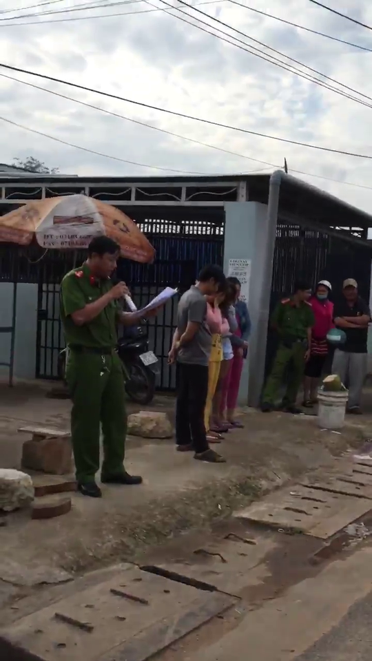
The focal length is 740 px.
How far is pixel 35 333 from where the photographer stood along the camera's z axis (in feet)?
37.8

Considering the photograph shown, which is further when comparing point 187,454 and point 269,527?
point 187,454

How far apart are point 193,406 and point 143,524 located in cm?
179

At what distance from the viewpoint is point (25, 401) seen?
9.56 m

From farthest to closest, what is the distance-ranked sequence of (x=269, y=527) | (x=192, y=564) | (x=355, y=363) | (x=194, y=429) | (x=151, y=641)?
(x=355, y=363)
(x=194, y=429)
(x=269, y=527)
(x=192, y=564)
(x=151, y=641)

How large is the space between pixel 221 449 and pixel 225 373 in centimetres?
97

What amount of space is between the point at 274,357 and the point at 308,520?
186 inches

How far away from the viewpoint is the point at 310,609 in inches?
159

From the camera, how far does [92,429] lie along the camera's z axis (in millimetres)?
5312

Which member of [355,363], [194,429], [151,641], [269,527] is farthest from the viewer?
[355,363]

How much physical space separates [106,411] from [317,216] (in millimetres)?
9081

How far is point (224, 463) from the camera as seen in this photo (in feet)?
22.2

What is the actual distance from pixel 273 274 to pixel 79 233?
2.81 metres

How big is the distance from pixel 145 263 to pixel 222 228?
4.15 feet

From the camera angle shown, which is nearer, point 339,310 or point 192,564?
point 192,564

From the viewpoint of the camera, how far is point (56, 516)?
4953mm

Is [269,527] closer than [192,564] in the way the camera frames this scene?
No

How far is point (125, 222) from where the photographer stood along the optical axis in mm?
9492

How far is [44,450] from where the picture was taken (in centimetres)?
583

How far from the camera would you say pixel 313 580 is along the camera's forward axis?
14.7 feet

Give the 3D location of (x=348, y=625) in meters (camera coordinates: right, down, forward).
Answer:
(0.86, 1.55, 3.87)

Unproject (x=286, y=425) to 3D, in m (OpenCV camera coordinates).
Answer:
(1.20, 1.14, 8.79)

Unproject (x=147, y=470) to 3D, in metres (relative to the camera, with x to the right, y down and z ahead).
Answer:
(-0.33, 1.21, 6.36)
